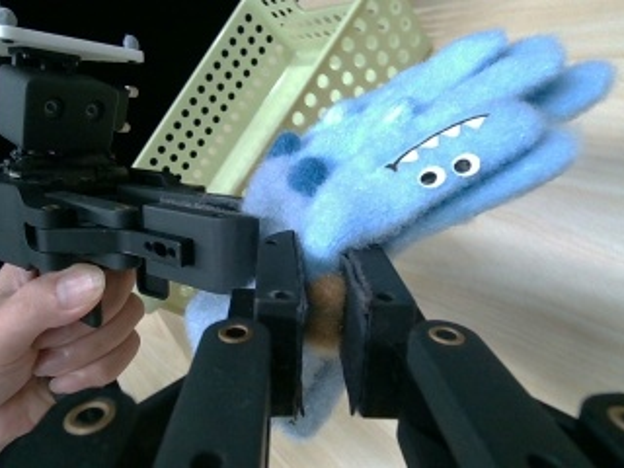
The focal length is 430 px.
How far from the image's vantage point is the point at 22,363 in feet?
0.503

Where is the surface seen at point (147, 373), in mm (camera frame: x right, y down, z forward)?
(-156, 132, 387)

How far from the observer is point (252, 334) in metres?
0.064

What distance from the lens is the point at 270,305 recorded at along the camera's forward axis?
0.232ft

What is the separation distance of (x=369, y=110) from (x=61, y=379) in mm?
169

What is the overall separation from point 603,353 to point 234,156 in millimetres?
373

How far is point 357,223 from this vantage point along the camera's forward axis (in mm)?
89

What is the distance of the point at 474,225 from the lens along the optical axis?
0.245 m

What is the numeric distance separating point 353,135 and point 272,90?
40.5 centimetres

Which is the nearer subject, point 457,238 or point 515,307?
point 515,307

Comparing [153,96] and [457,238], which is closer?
[457,238]

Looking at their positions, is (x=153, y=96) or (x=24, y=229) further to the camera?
(x=153, y=96)

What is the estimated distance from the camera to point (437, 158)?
0.299 ft

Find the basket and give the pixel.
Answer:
[299,67]

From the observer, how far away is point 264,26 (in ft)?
1.461

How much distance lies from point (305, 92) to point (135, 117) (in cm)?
74.0

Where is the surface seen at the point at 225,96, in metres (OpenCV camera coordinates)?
(-0.094, -0.148, 0.448)

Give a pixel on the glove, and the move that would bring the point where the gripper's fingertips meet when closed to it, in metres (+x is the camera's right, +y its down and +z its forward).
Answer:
[428,147], offset (0.026, -0.025, -0.021)

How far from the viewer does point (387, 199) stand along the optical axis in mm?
90
